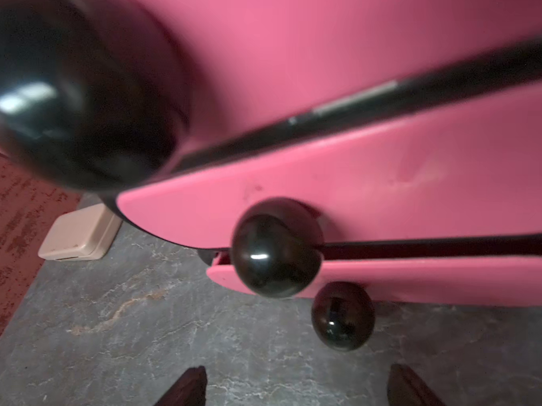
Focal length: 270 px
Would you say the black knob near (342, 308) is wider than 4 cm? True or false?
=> false
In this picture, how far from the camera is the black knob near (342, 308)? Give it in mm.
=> The camera is 120 mm from the black knob near (342, 308).
